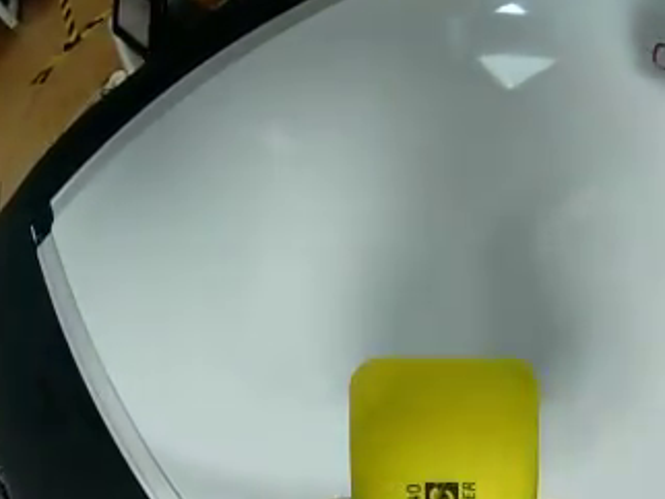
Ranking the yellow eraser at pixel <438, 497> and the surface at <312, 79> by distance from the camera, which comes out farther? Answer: The surface at <312, 79>
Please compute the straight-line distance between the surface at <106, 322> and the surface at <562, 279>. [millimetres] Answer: 232 millimetres
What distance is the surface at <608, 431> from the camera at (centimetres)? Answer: 15.1 centimetres
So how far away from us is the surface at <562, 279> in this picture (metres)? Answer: 0.174 metres
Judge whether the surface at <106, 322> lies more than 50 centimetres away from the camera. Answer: No
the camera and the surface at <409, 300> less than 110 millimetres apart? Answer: No
